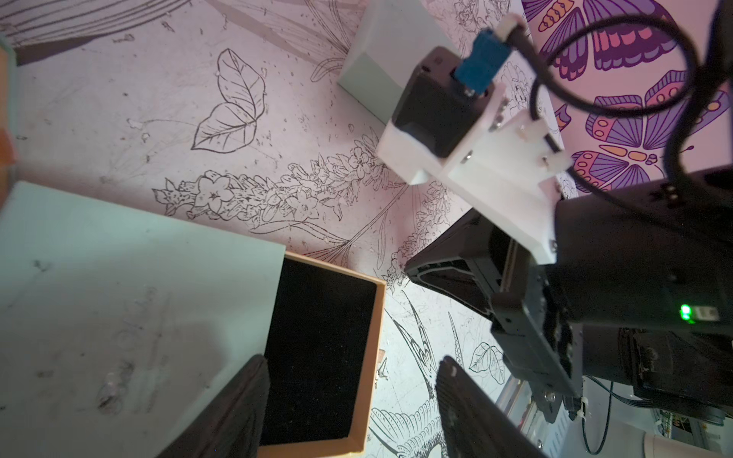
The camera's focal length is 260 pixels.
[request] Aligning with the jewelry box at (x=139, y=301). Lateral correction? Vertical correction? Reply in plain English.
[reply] Correction is 7.8 centimeters left and 2.2 centimeters up.
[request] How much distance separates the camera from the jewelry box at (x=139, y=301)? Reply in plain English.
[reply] The camera is 9.4 centimeters from the jewelry box at (x=139, y=301).
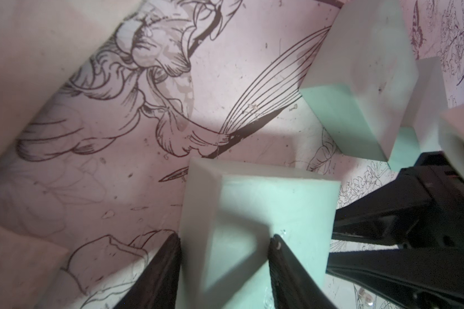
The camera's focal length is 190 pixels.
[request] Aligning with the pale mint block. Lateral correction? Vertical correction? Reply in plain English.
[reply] Correction is 8.6 centimeters right and 5.9 centimeters up.
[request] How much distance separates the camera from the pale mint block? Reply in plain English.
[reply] The camera is 12.2 centimeters from the pale mint block.
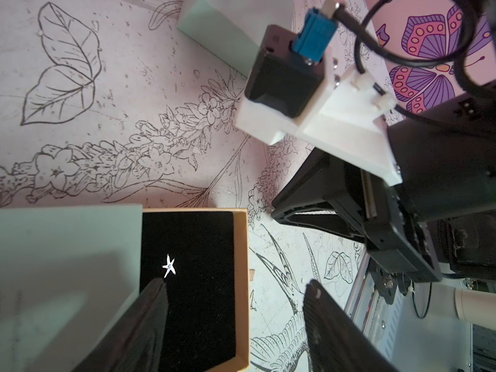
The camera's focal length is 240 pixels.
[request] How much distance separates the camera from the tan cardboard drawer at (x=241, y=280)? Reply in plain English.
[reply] The camera is 15.2 centimeters from the tan cardboard drawer at (x=241, y=280).
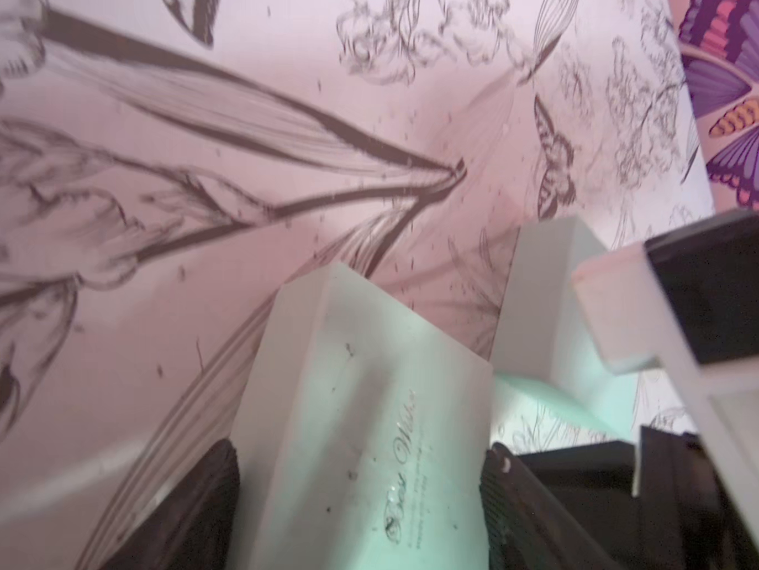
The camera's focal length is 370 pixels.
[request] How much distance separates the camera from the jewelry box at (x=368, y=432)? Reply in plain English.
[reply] The camera is 10.7 centimeters from the jewelry box.
